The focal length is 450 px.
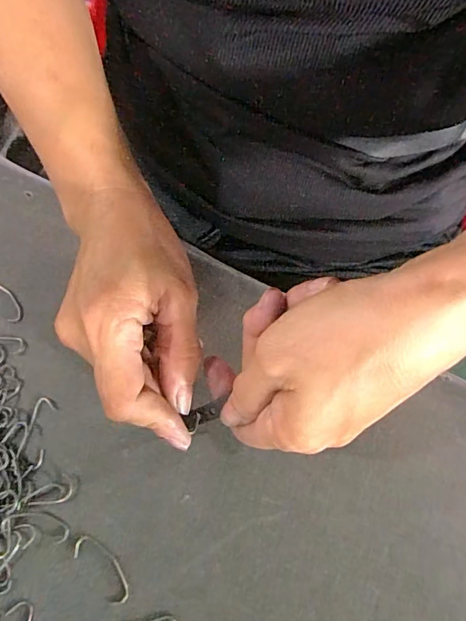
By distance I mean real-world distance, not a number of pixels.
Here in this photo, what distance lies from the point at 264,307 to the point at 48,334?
13.9 cm

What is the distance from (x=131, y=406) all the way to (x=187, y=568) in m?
0.094

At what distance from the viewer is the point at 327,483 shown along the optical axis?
231 millimetres

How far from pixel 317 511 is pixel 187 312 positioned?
0.122 metres

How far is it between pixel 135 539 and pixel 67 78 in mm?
233

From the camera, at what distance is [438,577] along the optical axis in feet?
0.719

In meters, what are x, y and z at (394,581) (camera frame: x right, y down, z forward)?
(0.079, 0.133, 0.219)

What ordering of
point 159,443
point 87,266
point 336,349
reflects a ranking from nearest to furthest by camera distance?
point 336,349, point 87,266, point 159,443

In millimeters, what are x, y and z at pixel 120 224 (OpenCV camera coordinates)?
(-54, -41, 212)

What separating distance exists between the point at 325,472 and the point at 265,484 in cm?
3.2

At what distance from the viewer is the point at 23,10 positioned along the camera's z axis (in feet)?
0.700

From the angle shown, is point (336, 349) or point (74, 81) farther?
point (74, 81)

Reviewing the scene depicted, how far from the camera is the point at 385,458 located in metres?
0.234

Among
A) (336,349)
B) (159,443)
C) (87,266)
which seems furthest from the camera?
(159,443)

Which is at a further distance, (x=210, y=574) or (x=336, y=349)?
(x=210, y=574)

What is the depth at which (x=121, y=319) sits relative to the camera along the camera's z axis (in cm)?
19.0

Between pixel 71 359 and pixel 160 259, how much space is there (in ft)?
0.290

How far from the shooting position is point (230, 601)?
0.709 feet

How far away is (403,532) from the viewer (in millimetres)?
225

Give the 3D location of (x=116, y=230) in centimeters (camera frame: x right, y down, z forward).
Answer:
(-5.5, -3.8, 21.1)

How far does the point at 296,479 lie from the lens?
23.2 cm

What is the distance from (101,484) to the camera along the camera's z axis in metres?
0.231

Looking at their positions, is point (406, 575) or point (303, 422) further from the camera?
point (406, 575)
